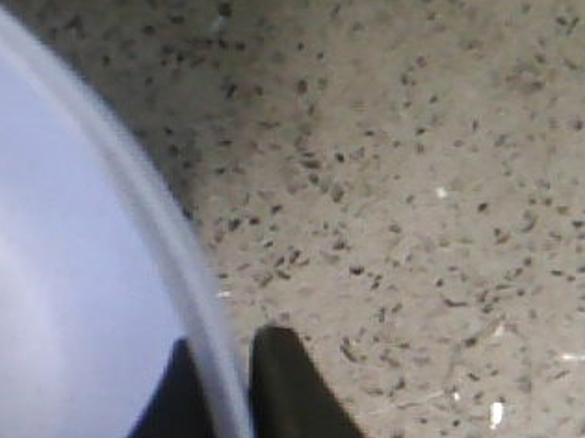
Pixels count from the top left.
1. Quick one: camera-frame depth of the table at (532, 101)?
around 6.5 inches
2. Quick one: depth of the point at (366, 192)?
around 6.6 inches
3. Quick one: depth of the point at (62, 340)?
around 5.6 inches
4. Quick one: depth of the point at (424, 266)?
around 6.6 inches
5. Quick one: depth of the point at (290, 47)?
around 6.5 inches
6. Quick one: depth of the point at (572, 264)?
around 6.6 inches
